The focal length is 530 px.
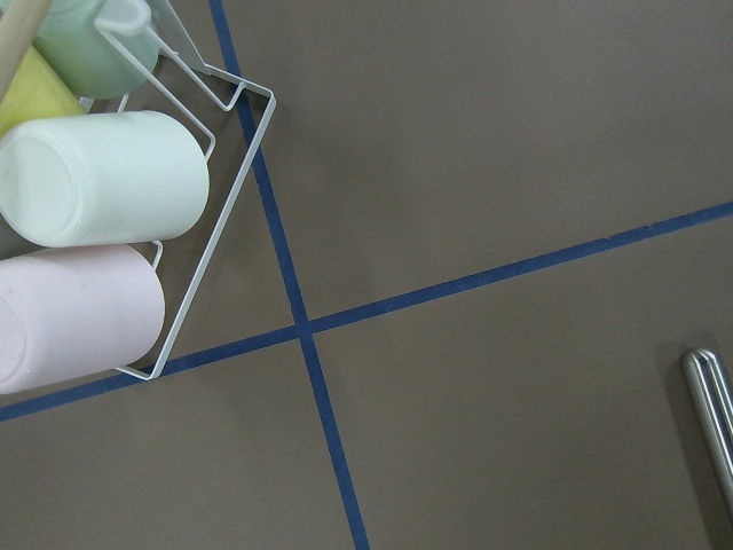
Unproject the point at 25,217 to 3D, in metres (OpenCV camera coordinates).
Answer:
(-0.157, -0.028, 0.244)

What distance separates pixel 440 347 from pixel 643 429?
157 mm

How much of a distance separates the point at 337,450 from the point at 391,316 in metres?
0.103

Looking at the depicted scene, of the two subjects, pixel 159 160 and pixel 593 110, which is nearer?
pixel 159 160

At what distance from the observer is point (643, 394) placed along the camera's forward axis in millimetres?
385

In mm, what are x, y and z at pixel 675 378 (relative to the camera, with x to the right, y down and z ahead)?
(224, 73, 387)

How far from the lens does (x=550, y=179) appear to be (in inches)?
15.70

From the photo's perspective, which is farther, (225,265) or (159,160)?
(225,265)

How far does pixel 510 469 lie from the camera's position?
1.250ft

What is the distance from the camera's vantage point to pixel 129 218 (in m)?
0.264

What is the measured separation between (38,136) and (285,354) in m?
0.212

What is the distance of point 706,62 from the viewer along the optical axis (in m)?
0.407

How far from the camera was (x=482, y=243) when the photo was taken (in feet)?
1.295

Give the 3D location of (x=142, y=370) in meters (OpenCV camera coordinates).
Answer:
(-0.162, 0.067, 0.385)

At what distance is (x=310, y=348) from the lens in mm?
388

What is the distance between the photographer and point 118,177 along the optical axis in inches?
9.90

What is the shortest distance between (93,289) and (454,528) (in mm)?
286

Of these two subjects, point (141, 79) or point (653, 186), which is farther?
point (653, 186)

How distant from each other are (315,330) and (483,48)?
249 millimetres

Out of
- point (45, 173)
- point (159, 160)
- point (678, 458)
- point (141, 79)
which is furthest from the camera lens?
point (678, 458)

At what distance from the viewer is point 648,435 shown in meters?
0.383

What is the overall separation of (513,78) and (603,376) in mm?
232

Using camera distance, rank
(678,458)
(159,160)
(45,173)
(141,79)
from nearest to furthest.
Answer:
(45,173), (159,160), (141,79), (678,458)
